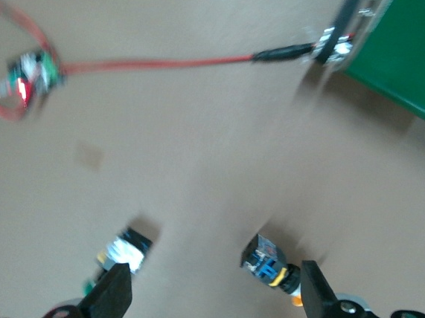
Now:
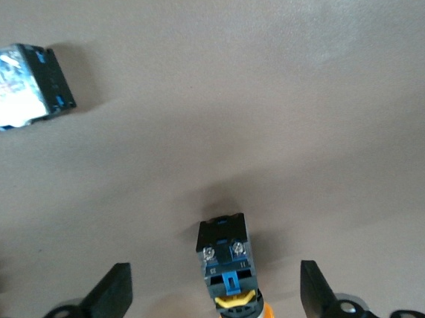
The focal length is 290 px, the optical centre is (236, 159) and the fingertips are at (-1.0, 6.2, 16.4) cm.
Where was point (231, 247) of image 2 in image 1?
[255, 254]
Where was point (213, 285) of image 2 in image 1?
[263, 278]
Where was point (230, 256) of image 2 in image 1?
[258, 259]
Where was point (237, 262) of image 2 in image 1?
[263, 260]
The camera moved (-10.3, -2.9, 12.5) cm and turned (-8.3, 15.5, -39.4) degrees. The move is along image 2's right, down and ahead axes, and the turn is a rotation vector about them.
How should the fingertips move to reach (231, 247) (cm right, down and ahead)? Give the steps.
Same point in image 1: (255, 254)
Lens distortion: small
Without the rotation = (255, 254) rotated by (8.3, -15.5, 39.4) degrees = (130, 180)
Parallax in x = 130 - 231 = -101 px
Pixels from centre = 130 - 236 = -106 px
Depth = (focal length · move right - pixels from centre · move ahead) / parallax = (290 · (-10.3) - (-106) · 12.5) / (-101) = (-2987 - (-1325)) / (-101) = -1662 / (-101) = 16.5 cm
Right of the camera = (x - centre x) · depth / focal length = (231 - 236) · 16.5 / 290 = -0.3 cm
Down from the camera = (y - centre y) · depth / focal length = (247 - 159) · 16.5 / 290 = 5.0 cm
From the fingertips = (right, down, depth) - fingertips = (-0.3, 5.0, 16.5) - (-1.0, 6.2, 16.4) = (0.7, -1.2, 0.1) cm
Between the fingers? maybe
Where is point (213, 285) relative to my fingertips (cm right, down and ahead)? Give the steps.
Same point in image 1: (263, 278)
Lens distortion: small
Without the rotation = (263, 278) rotated by (8.3, -15.5, 39.4) degrees = (122, 202)
Parallax in x = 122 - 213 = -91 px
Pixels from centre = 122 - 236 = -114 px
Depth = (focal length · move right - pixels from centre · move ahead) / parallax = (290 · (-10.3) - (-114) · 12.5) / (-91) = (-2987 - (-1425)) / (-91) = -1562 / (-91) = 17.2 cm
Right of the camera = (x - centre x) · depth / focal length = (213 - 236) · 17.2 / 290 = -1.4 cm
Down from the camera = (y - centre y) · depth / focal length = (285 - 159) · 17.2 / 290 = 7.5 cm
From the fingertips = (right, down, depth) - fingertips = (-1.4, 7.5, 17.2) - (-1.0, 6.2, 16.4) = (-0.4, 1.3, 0.8) cm
Between the fingers? maybe
